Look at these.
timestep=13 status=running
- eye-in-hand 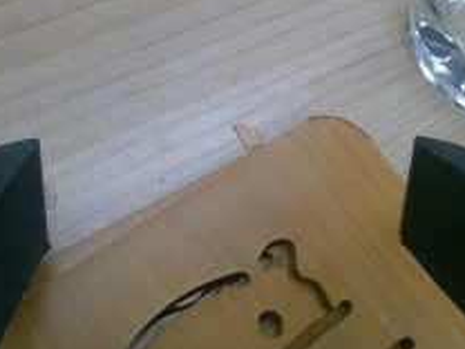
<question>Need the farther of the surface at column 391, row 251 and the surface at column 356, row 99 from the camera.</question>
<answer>surface at column 356, row 99</answer>
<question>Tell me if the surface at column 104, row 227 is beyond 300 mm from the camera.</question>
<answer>Nope</answer>
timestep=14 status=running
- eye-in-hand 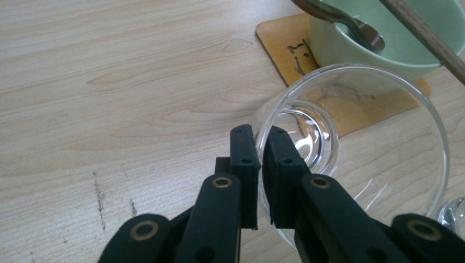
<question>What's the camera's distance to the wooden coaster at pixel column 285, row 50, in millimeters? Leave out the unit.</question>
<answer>238</answer>
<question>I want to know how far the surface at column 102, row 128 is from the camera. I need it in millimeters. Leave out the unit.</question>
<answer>188</answer>
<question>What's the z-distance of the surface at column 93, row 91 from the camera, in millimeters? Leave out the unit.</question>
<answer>200</answer>
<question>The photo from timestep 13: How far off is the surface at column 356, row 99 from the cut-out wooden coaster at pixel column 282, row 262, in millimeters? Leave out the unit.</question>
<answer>62</answer>
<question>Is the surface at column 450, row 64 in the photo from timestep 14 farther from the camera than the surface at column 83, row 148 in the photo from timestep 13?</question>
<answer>Yep</answer>
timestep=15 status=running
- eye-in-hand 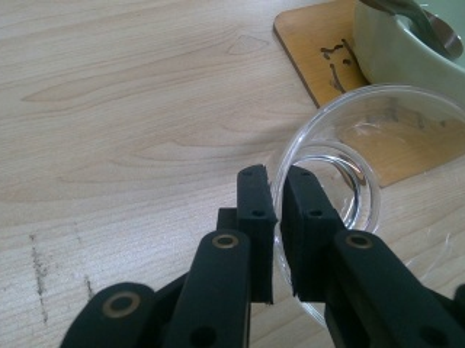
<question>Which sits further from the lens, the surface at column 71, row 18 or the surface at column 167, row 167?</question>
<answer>surface at column 71, row 18</answer>
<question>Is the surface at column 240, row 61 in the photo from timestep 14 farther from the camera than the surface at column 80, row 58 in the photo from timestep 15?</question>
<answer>Yep</answer>
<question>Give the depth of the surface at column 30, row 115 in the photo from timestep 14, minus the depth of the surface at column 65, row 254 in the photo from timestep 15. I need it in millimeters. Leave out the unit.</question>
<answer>29</answer>
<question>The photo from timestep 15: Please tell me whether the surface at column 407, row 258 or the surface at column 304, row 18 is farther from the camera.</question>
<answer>surface at column 304, row 18</answer>
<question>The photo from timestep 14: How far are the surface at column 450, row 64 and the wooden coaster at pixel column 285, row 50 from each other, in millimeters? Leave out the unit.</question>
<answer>128</answer>
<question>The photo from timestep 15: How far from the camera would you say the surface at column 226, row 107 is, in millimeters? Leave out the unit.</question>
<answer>195</answer>
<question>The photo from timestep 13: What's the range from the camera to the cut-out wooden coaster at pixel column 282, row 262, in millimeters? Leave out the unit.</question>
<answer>124</answer>
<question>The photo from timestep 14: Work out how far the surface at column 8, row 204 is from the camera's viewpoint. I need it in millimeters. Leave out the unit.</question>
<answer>160</answer>
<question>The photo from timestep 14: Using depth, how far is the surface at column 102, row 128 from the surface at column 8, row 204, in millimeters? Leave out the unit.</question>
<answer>76</answer>
